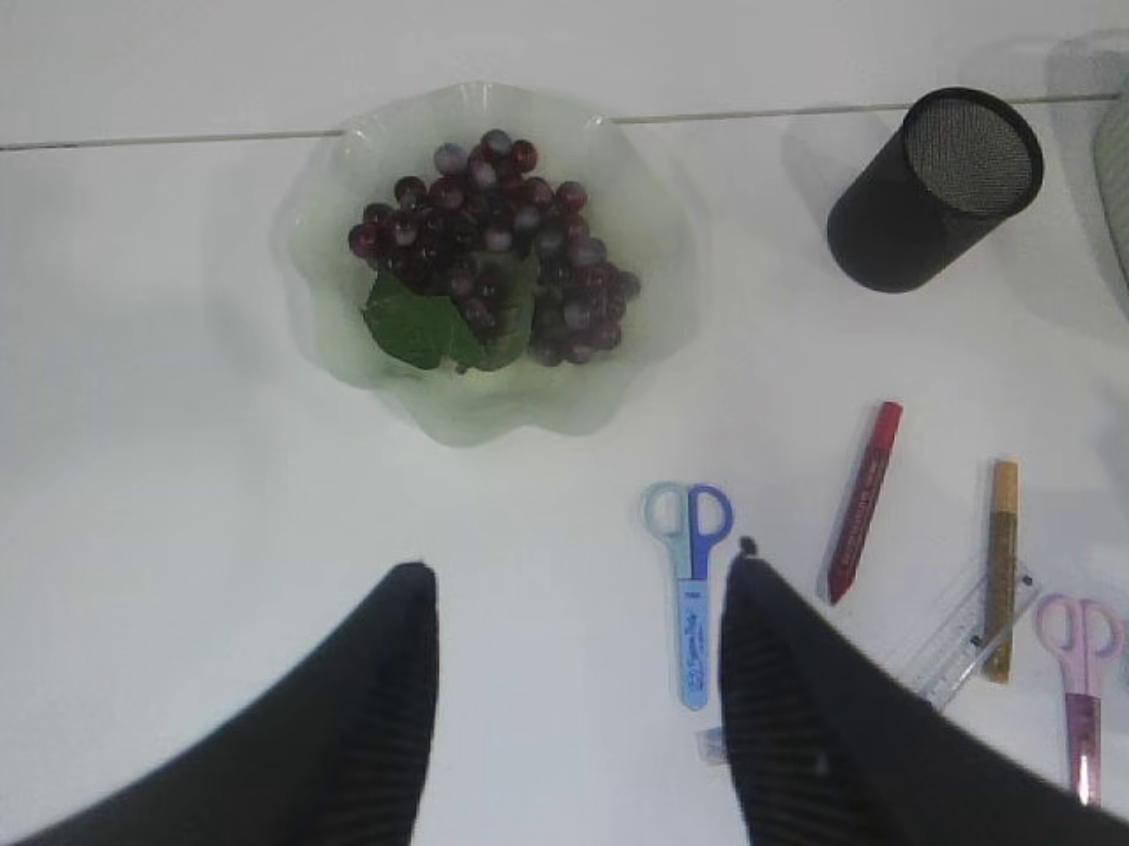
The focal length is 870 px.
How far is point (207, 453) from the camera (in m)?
0.48
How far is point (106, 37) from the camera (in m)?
0.54
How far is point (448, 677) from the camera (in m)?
0.46
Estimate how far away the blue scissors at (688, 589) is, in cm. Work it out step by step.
Real size ≈ 12.2 cm
Edge pixels: (688, 485), (688, 707)
Apparent size = 707 - 485 = 222 px
Depth = focal length * real size / apparent size = 870 * 12.2 / 222 = 47.8 cm
